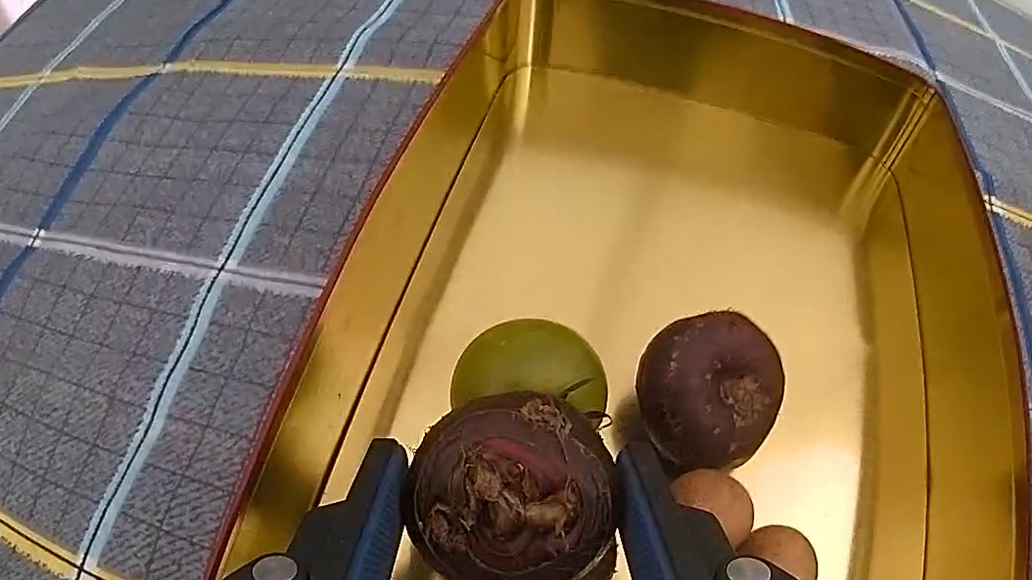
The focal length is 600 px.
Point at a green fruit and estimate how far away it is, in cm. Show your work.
Pixel: (530, 354)
Endpoints: (457, 362), (602, 367)
Size in the image = sqrt((602 - 457)^2 + (367 - 362)^2) = 145 px
Actual size ≈ 3.4 cm
Depth = focal length * actual size / size in the image = 600 * 3.4 / 145 = 14.1 cm
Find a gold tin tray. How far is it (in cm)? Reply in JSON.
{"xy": [628, 159], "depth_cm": 21.6}
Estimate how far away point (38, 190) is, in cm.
21.0
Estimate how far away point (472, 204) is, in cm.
20.2
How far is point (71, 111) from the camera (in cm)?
23.9
